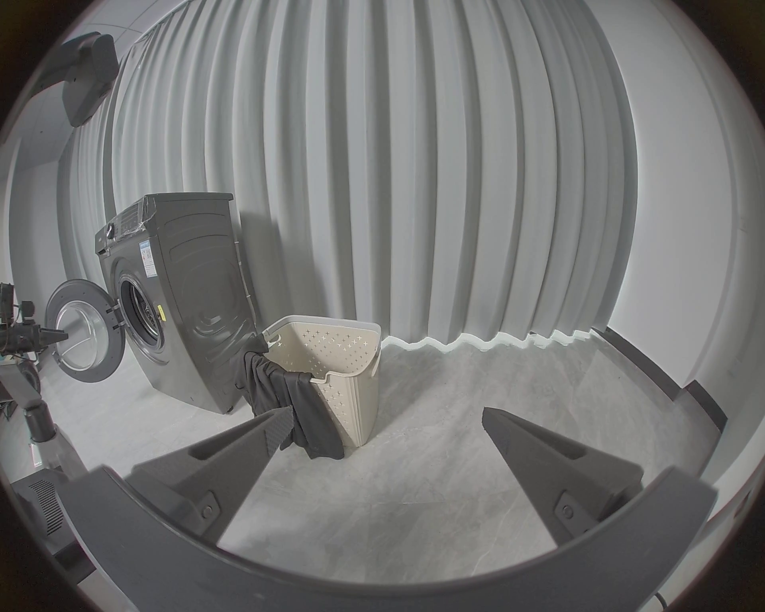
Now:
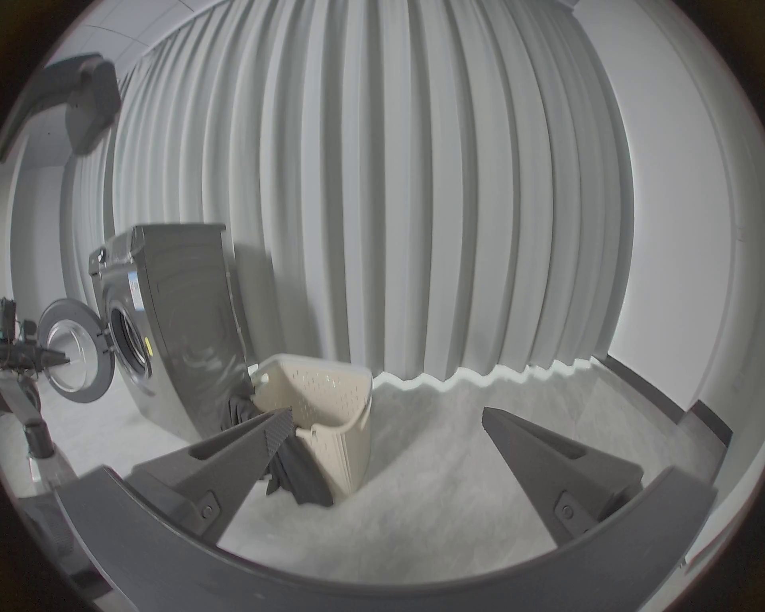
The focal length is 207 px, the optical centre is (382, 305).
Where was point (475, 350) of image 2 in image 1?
[477, 318]
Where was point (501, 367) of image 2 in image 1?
[502, 334]
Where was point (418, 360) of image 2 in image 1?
[422, 325]
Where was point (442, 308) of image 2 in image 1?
[445, 272]
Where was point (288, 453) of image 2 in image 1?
[302, 402]
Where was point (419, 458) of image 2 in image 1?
[425, 413]
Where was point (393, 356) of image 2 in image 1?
[398, 320]
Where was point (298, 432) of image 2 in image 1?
[312, 380]
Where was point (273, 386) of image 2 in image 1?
[284, 345]
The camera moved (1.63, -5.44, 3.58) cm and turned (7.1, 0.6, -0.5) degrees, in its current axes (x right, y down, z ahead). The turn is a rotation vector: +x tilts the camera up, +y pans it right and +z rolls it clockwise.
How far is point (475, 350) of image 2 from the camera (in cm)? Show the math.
Same point in image 1: (477, 318)
Lens distortion: small
With the camera's turn undone = (477, 318) rotated by (-7.1, -0.6, 0.5) degrees = (476, 345)
Parallax in y = 345 - 350 = -5 px, too small to triangulate
Depth by eye ≈ 104.9 cm
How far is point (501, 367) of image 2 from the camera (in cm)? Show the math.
Same point in image 1: (502, 334)
Lens distortion: too large to triangulate
Depth by eye ≈ 111.7 cm
